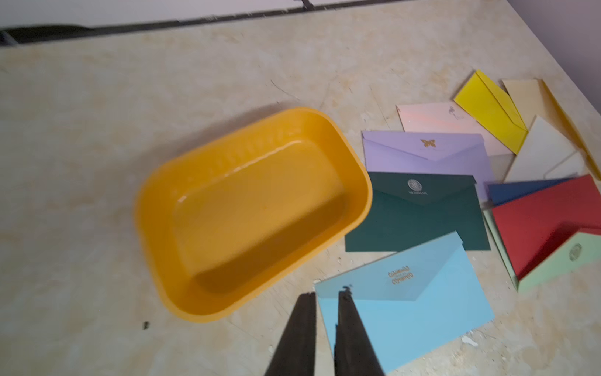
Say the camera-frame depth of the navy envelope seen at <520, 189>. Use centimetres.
Approximately 37.8 cm
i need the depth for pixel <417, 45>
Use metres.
Approximately 0.471 m
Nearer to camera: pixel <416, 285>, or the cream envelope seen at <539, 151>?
Pixel <416, 285>
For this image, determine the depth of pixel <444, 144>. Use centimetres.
Approximately 40.2 cm
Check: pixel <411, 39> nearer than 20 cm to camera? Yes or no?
No
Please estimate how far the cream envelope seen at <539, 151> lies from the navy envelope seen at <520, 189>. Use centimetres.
Approximately 10.6 cm
